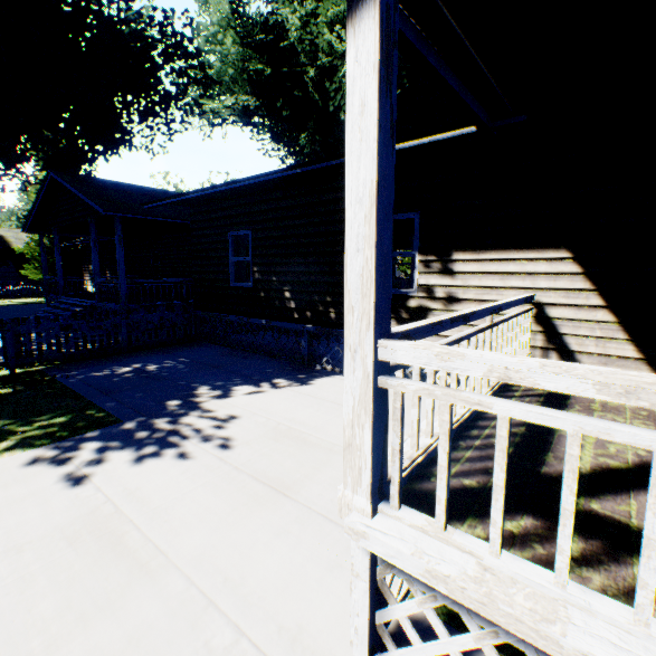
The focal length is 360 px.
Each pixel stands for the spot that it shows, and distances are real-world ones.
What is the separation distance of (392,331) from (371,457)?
0.74m

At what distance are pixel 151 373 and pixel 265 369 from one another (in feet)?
8.72

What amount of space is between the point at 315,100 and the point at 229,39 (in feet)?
32.3

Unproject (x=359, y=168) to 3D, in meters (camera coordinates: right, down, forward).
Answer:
(0.16, -0.82, 1.81)

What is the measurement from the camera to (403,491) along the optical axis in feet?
7.92

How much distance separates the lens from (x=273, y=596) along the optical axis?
2.77 m

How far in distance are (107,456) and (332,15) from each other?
116 feet

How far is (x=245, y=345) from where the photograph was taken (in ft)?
38.1

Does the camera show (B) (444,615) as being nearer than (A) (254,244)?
Yes

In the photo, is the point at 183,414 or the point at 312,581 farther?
the point at 183,414

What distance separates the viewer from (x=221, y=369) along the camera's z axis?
8.89m

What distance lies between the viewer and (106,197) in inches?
545

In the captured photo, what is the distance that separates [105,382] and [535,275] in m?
8.68

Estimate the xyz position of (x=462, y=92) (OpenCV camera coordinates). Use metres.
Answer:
(1.48, -2.61, 3.87)

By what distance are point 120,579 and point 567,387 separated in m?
3.47

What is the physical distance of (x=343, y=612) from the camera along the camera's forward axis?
264 cm

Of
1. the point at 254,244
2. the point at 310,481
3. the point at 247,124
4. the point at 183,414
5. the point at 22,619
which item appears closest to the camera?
the point at 22,619

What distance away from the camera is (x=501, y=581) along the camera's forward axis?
64.2 inches

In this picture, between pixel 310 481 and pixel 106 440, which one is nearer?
pixel 310 481

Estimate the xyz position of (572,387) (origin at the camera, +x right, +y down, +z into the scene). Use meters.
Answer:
(0.95, 0.23, 1.40)

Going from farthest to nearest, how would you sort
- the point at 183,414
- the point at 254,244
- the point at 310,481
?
the point at 254,244, the point at 183,414, the point at 310,481

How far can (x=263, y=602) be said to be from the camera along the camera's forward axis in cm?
272

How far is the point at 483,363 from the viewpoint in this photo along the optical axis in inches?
63.2
